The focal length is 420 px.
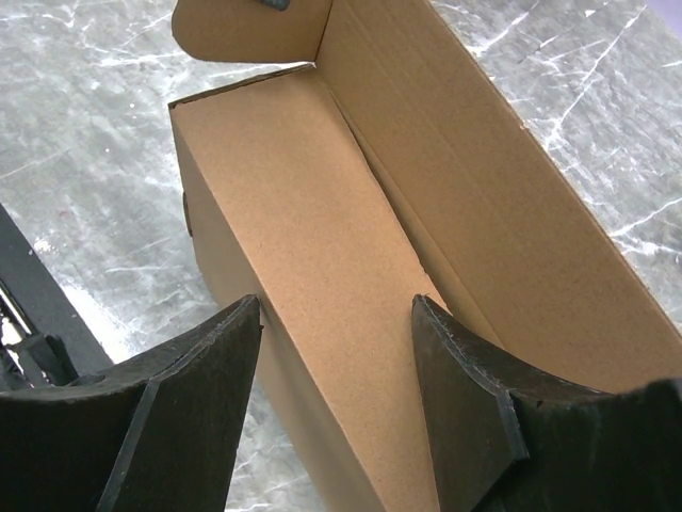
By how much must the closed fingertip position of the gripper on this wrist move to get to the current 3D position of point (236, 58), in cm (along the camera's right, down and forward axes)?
(-3.6, -9.0, 0.3)

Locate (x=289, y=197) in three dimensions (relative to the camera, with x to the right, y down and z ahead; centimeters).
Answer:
(-2.1, -2.0, 14.9)

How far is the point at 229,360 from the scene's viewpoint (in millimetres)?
111

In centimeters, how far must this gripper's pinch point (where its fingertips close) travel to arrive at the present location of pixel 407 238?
3.8

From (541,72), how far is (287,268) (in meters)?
0.433

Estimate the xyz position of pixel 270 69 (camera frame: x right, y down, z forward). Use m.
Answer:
(-0.072, -0.167, 0.380)

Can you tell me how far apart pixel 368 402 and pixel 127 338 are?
22.5cm

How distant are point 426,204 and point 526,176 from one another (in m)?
0.043

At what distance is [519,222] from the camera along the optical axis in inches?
4.66

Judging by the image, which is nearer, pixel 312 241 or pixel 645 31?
pixel 312 241

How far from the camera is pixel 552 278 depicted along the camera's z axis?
0.383 ft

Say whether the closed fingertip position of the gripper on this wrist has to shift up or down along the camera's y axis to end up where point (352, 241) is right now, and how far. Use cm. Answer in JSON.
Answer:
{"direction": "up", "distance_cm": 2.3}

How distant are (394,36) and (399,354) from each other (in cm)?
10.2

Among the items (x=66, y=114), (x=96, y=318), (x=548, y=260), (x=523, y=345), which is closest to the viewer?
(x=548, y=260)

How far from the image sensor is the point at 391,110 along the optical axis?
14.4 centimetres

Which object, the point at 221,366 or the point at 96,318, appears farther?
the point at 96,318

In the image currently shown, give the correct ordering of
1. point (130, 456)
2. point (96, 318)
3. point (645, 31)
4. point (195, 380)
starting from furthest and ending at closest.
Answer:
point (645, 31) > point (96, 318) > point (195, 380) > point (130, 456)

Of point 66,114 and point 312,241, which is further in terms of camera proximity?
point 66,114

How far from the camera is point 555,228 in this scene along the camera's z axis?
10.9 cm

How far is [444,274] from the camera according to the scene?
6.08 inches

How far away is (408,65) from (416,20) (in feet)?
0.043

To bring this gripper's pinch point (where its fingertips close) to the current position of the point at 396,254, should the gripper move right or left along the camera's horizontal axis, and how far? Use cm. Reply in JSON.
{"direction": "right", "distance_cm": 2.3}

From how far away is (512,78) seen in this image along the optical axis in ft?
1.433

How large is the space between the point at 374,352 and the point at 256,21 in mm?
119

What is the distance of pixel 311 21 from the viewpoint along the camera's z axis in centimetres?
15.0

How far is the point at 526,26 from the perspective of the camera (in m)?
0.466

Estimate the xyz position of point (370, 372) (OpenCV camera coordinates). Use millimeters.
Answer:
(7, 39, 137)
